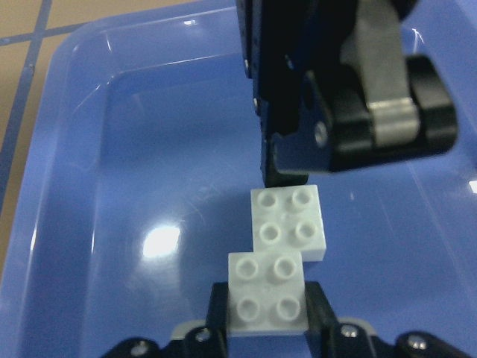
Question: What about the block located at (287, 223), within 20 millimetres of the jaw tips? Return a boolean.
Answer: False

